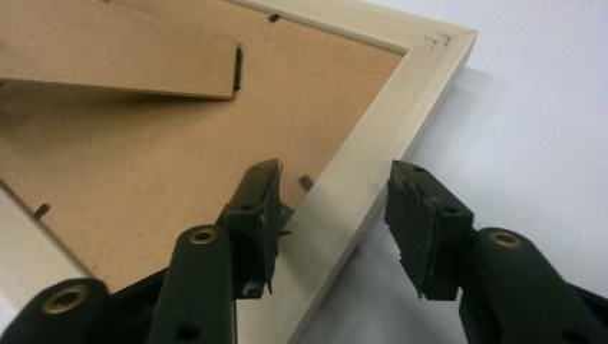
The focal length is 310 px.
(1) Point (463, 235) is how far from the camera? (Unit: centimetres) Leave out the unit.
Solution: 6.7
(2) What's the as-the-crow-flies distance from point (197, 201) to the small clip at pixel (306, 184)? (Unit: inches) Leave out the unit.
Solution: 1.9
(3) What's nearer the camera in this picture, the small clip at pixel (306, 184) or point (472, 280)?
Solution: point (472, 280)
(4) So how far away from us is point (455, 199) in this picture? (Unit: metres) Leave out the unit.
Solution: 0.072
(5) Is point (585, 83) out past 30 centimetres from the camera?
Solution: No.
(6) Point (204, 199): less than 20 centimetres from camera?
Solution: Yes.
